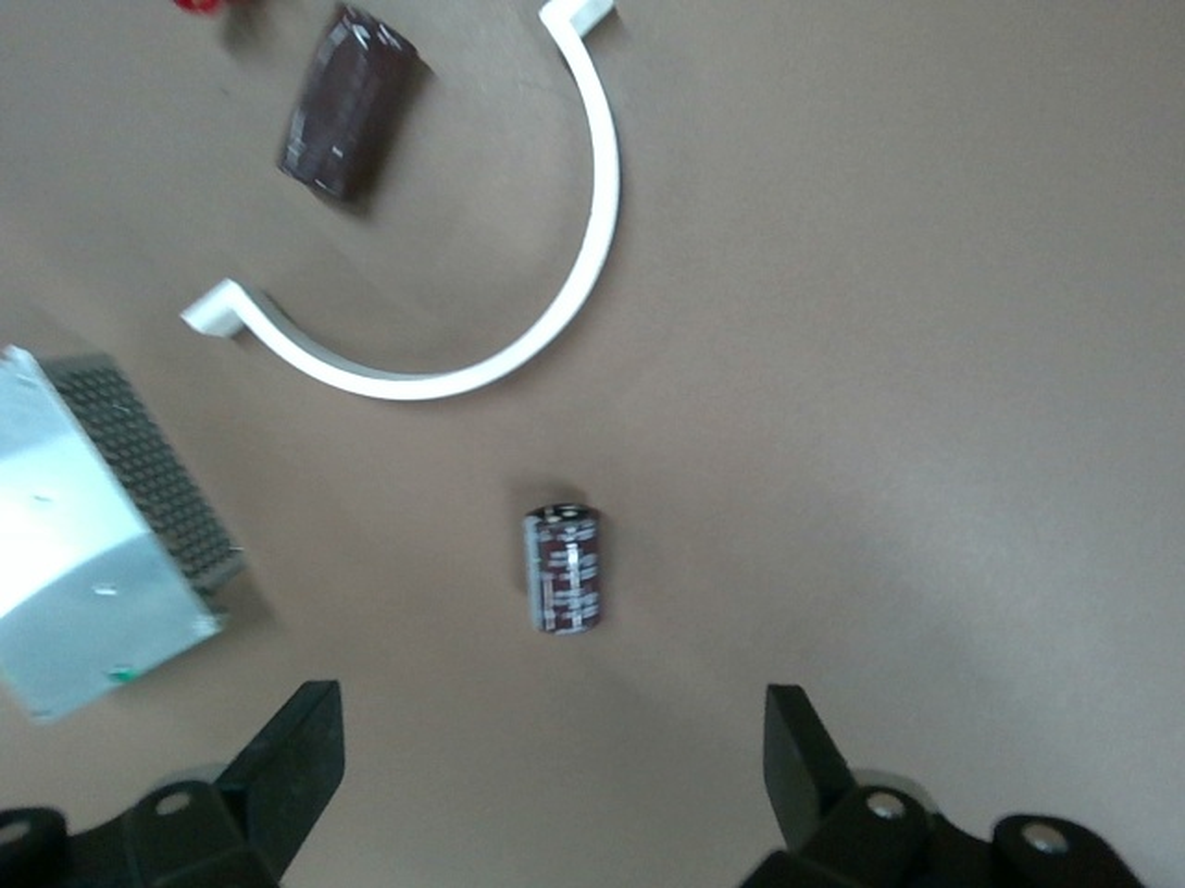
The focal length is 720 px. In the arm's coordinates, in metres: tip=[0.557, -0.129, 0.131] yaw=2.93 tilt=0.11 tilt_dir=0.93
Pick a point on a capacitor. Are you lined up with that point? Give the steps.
Capacitor: pixel (561, 535)
Spot straight below the gripper: (587, 550)
Error right in the picture ~ -0.010 m
Error up in the picture ~ 0.006 m
Picture right, in the arm's axes = (cos(yaw), sin(yaw)) = (cos(2.93), sin(2.93)) = (-0.978, 0.210)
Picture up, in the arm's axes = (-sin(yaw), cos(yaw)) = (-0.210, -0.978)
Move = error right * picture right + error up * picture up = -0.010 * (-0.978, 0.210) + 0.006 * (-0.210, -0.978) = (0.009, -0.008) m
Goal = tip + move = (0.557, -0.129) + (0.009, -0.008) = (0.566, -0.137) m
Distance to move = sqrt(0.009**2 + (-0.008)**2) = 0.012 m
Lined up (within 0.02 m)? 0.012 < 0.02, so yes
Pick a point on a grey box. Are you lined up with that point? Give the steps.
Grey box: pixel (117, 554)
Spot straight below the gripper: (587, 550)
Error right in the picture ~ -0.185 m
Error up in the picture ~ 0.002 m
Picture right, in the arm's axes = (cos(yaw), sin(yaw)) = (cos(2.93), sin(2.93)) = (-0.978, 0.210)
Picture up, in the arm's axes = (-sin(yaw), cos(yaw)) = (-0.210, -0.978)
Move = error right * picture right + error up * picture up = -0.185 * (-0.978, 0.210) + 0.002 * (-0.210, -0.978) = (0.181, -0.041) m
Goal = tip + move = (0.557, -0.129) + (0.181, -0.041) = (0.738, -0.170) m
Distance to move = sqrt(0.181**2 + (-0.041)**2) = 0.186 m
Lined up (within 0.02 m)? 0.186 >= 0.02, so no
